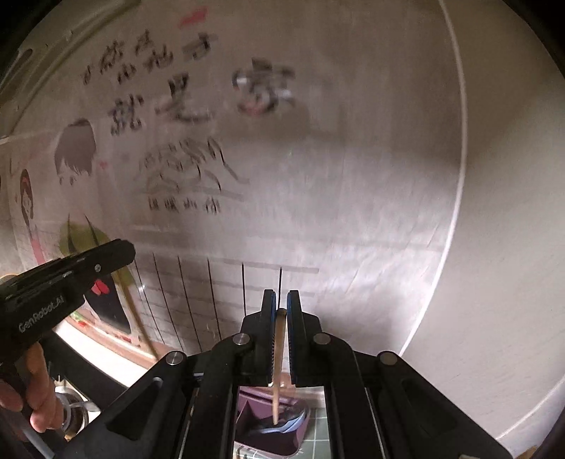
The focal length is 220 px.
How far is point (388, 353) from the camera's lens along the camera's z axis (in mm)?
66

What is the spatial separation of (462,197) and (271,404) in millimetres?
355

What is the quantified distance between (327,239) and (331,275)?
1.59 inches

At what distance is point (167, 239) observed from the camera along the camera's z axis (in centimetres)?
22.9

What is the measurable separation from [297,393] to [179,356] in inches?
13.21

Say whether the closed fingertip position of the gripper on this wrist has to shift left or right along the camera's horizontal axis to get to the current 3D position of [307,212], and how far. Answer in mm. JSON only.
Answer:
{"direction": "right", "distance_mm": 22}

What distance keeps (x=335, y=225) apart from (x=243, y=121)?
0.420 feet

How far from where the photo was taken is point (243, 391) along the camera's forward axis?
10.50 inches

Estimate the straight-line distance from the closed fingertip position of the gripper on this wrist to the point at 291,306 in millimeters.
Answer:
27

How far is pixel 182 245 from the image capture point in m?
0.229

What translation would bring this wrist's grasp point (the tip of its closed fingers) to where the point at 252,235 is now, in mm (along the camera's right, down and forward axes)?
(-29, -41, 83)

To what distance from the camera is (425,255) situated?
7.72 inches

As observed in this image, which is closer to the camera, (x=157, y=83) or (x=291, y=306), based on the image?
(x=291, y=306)

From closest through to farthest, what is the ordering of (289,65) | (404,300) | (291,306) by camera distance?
(291,306), (289,65), (404,300)

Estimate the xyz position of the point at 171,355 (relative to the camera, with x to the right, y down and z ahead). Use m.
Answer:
(-0.040, 0.042, 0.064)

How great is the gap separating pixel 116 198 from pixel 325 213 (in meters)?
0.255

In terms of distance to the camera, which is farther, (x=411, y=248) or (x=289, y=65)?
(x=411, y=248)

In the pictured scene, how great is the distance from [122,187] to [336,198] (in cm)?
25.0

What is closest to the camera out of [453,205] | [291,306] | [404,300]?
[291,306]

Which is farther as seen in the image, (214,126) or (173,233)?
(173,233)

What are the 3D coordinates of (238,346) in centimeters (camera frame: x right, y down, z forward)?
(-1.6, 4.0, 7.4)

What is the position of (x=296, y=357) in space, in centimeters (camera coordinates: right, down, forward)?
(0.5, 4.4, 7.3)

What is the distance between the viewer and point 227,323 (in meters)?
0.266

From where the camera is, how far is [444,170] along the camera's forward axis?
0.161 m

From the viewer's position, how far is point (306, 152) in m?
0.177

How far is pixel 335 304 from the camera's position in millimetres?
232

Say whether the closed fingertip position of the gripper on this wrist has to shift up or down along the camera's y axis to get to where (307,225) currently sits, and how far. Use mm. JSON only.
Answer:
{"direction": "up", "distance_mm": 50}
